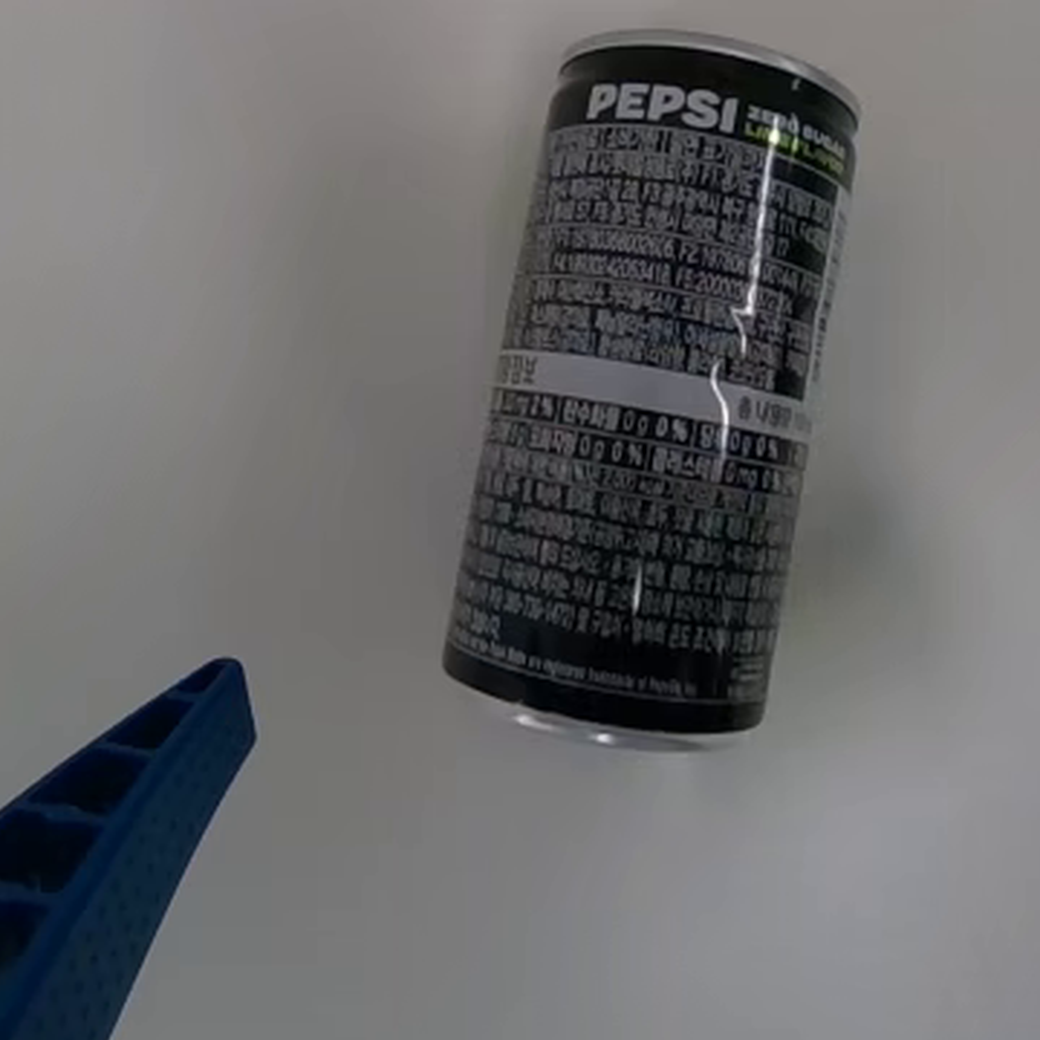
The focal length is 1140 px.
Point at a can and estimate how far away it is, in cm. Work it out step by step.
Pixel: (651, 417)
Opposite edges: (594, 736), (720, 40)
Size in the image = sqrt((720 - 594)^2 + (736 - 40)^2) = 707 px
Physical size: about 10.4 cm
Distance from the camera = focal length * physical size / size in the image = 1140 * 10.4 / 707 = 16.8 cm
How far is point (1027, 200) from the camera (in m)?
0.215
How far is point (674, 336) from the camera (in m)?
0.166
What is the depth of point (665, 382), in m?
0.165
